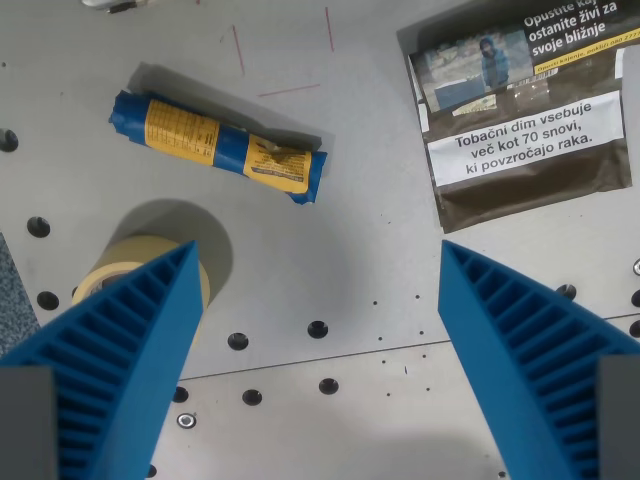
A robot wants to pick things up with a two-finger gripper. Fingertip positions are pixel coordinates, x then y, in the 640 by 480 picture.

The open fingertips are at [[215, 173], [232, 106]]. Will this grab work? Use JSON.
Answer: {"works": true}

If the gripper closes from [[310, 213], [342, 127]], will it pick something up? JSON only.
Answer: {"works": false, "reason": "slips"}

